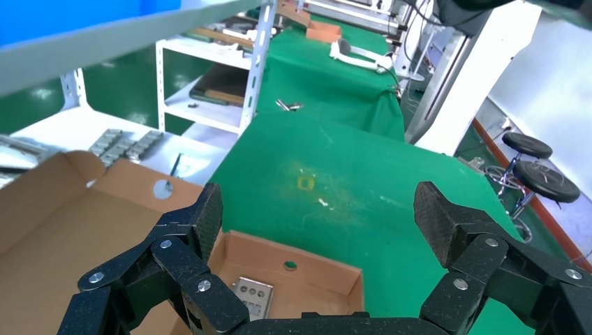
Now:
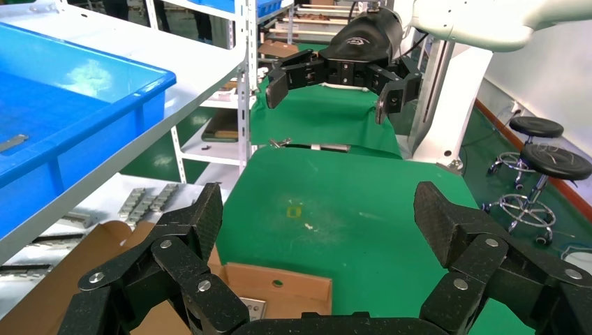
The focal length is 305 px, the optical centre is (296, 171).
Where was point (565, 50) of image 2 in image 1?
[567, 75]
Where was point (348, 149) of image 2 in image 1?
hidden
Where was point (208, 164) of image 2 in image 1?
[193, 123]
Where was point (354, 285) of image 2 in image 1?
[378, 279]
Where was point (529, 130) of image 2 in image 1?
[521, 146]
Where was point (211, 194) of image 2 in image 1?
on the gripper
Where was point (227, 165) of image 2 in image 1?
[214, 128]
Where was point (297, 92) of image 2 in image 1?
[308, 59]
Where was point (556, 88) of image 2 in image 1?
[551, 111]
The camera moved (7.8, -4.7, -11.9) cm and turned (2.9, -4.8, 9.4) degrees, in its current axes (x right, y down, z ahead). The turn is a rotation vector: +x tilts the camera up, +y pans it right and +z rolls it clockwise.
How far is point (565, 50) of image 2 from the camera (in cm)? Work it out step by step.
Match in image 1: (567, 75)
Lens distortion: small
With the camera's turn undone = (567, 75) rotated by (-2.9, 4.8, -9.4) degrees = (590, 37)
Disparity in x = 590 - 565 = 25 px
Pixels from centre = 590 - 296 = 294 px
Depth = (focal length × move right - pixels from centre × move ahead) / disparity = (305 × 7.8 - 294 × (-11.9)) / 25 = (2379 - (-3498.6)) / 25 = 5877.6 / 25 = 235.1 cm
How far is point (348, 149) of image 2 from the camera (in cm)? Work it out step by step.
Match in image 1: hidden, so can't triangulate
Depth by eye ≈ 148.6 cm
